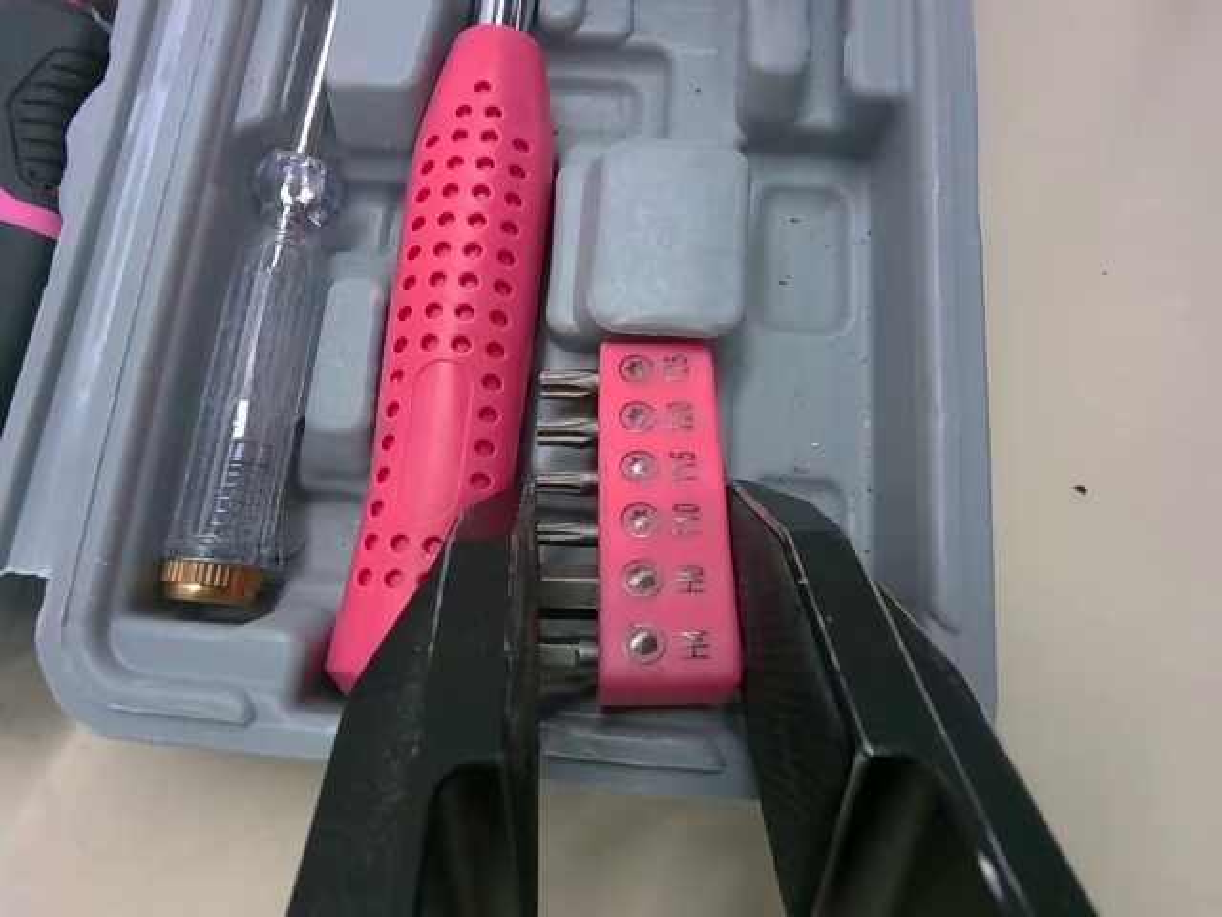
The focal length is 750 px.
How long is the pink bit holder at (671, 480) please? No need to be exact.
2 inches
